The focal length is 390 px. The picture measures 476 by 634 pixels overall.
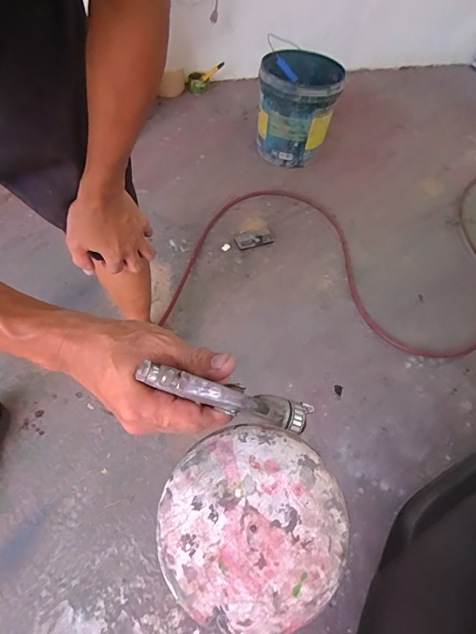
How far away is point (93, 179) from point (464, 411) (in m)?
1.014

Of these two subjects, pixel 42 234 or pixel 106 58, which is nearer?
pixel 106 58

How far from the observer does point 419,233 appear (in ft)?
4.757

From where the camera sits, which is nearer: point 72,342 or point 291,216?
point 72,342

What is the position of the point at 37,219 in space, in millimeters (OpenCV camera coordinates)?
(-667, -323, 1301)

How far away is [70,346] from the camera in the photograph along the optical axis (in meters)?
0.302

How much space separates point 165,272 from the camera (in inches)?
47.74

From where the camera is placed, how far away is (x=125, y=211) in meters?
0.545

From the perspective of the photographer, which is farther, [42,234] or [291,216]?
[291,216]

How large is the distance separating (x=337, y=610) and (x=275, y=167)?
1.466 m

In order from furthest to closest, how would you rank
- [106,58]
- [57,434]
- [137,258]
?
[57,434], [137,258], [106,58]

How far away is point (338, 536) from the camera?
158 mm

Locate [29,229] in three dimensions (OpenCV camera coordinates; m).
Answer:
(-0.682, -0.286, 1.284)

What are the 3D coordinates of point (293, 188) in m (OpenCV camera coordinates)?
(0.223, -0.514, 1.570)

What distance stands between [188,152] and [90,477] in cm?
138.1

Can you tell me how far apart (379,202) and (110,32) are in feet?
4.684

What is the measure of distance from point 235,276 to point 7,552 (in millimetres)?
865

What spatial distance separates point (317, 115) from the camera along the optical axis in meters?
1.463

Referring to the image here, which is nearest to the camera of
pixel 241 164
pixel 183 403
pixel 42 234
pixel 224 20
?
pixel 183 403

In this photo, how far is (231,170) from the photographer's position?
1663 mm

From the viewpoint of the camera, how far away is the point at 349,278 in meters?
1.261

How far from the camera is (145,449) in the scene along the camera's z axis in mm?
877

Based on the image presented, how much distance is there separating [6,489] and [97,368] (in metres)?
0.711
